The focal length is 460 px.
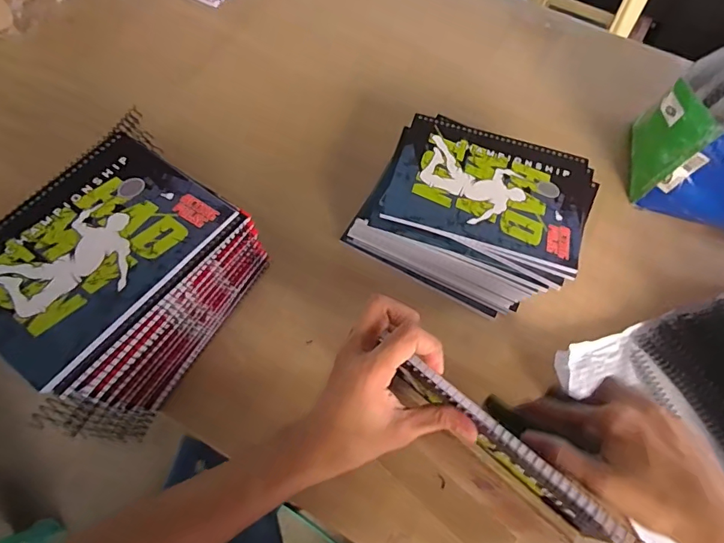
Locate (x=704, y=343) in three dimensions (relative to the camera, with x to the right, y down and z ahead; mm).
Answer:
(358, 75, 485)

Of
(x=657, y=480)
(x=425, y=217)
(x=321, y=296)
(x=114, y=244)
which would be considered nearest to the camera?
(x=657, y=480)

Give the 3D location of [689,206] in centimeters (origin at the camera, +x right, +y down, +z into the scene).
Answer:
(39.4, -7.9, 55.8)

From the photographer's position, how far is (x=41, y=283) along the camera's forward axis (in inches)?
13.96

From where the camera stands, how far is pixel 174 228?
15.21 inches

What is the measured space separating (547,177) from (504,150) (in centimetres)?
5.4

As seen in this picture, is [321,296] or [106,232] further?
[321,296]

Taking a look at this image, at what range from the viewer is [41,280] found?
1.170 ft

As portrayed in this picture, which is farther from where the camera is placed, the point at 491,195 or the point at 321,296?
the point at 321,296

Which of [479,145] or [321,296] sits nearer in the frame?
[479,145]

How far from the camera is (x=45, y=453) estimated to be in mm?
1326

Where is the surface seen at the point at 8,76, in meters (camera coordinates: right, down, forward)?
(-0.627, -0.346, 0.796)

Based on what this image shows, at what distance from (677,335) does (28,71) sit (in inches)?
43.09

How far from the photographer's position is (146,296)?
0.355m

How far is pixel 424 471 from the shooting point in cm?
42.2

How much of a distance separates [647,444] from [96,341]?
387mm

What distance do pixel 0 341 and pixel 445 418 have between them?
0.330 metres

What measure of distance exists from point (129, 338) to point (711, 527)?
40.4 cm

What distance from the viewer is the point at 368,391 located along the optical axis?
29.6cm

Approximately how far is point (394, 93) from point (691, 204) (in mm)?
442

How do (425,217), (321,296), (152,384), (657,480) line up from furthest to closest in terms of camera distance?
(321,296), (425,217), (152,384), (657,480)

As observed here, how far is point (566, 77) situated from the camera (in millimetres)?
764

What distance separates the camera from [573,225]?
0.465 meters
